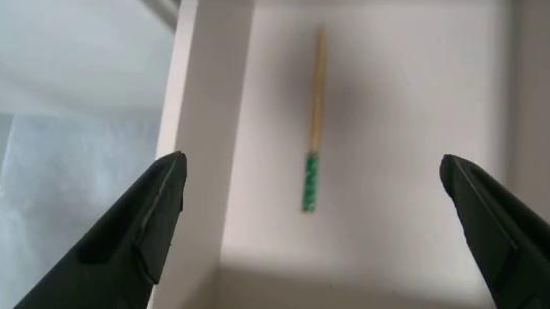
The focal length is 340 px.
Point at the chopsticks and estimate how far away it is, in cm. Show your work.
Pixel: (314, 121)
Endpoints: (307, 212), (323, 30)
Apparent span = √((323 - 307)² + (212 - 30)²) = 183 px
Real span ≈ 22.1 cm
Distance = focal length · real span / apparent span = 340 · 22.1 / 183 = 41.1 cm
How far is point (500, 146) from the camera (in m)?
0.368
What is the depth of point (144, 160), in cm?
88.1
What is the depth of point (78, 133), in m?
0.947
